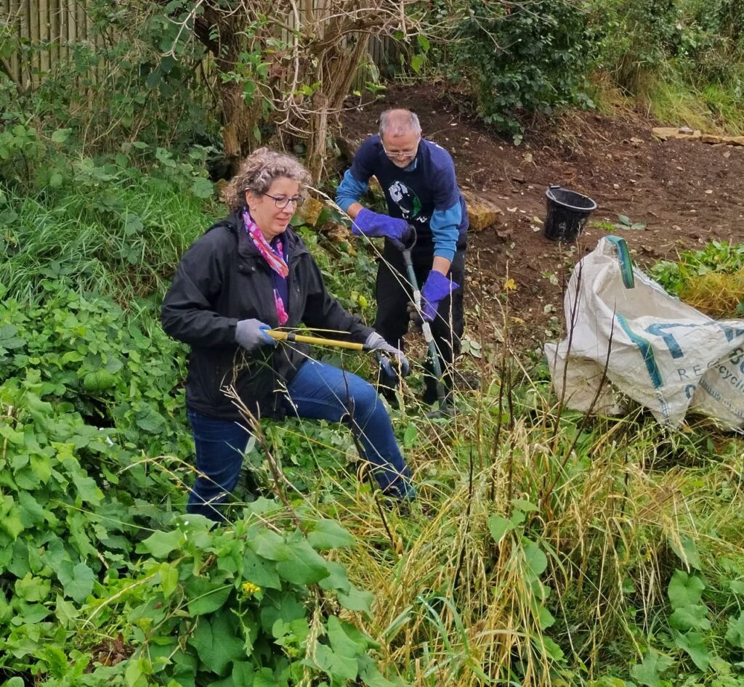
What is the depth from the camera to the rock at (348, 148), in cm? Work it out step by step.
Edges: (335, 138), (358, 149)
True size across the view ≈ 20.3 cm
Apparent size = √((358 − 335)² + (149 − 138)²) = 25 px
Focal length ≈ 840 px
Depth = focal length × true size ÷ apparent size = 840 × 20.3 ÷ 25 = 682.1 cm
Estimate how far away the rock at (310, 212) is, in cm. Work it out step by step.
Edges: (315, 197), (302, 223)
True size across the view ≈ 20.5 cm
Apparent size = √((315 − 302)² + (223 − 197)²) = 29 px
Depth = focal length × true size ÷ apparent size = 840 × 20.5 ÷ 29 = 593.8 cm
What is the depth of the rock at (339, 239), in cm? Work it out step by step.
Edges: (318, 232), (353, 246)
True size across the view ≈ 27.7 cm
Apparent size = √((353 − 318)² + (246 − 232)²) = 38 px
Depth = focal length × true size ÷ apparent size = 840 × 27.7 ÷ 38 = 612.3 cm
